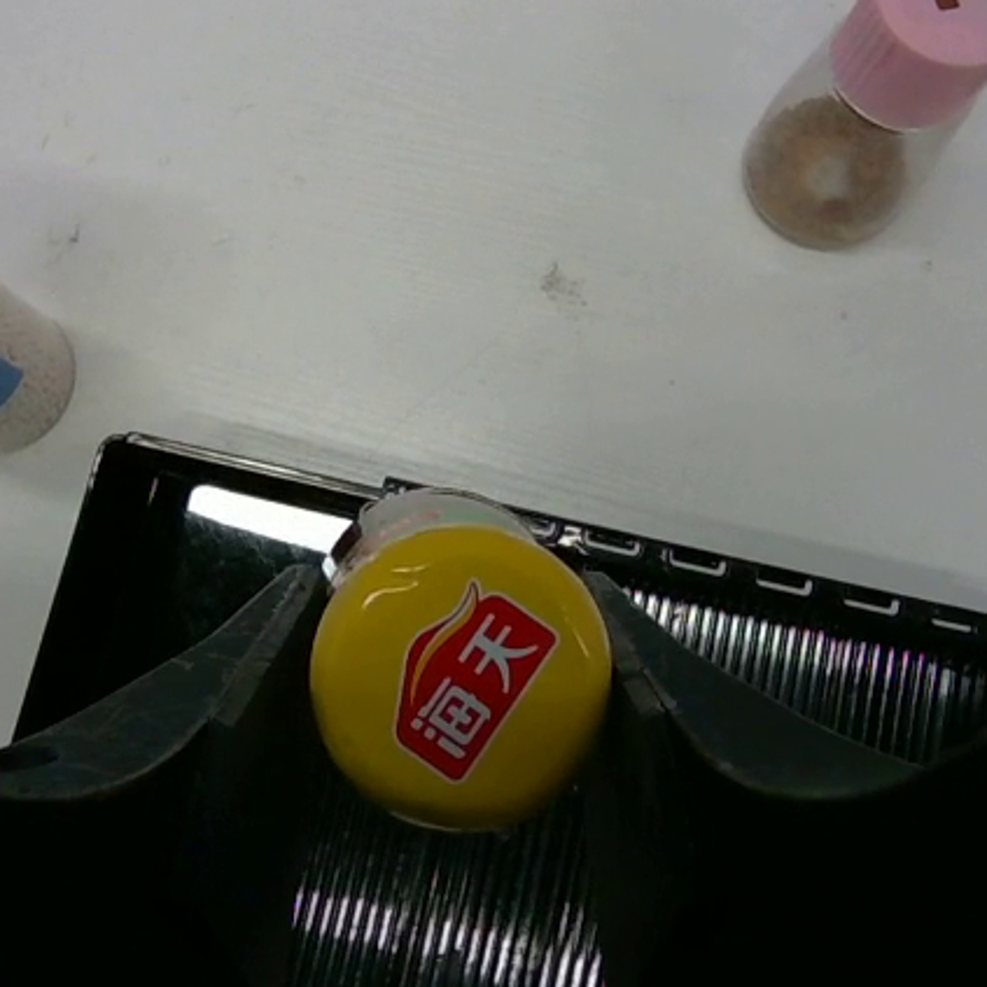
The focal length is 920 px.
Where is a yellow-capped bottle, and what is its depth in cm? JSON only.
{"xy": [460, 649], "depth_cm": 9.6}
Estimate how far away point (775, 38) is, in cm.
37.0
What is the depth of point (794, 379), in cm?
34.4
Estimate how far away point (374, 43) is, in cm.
37.5
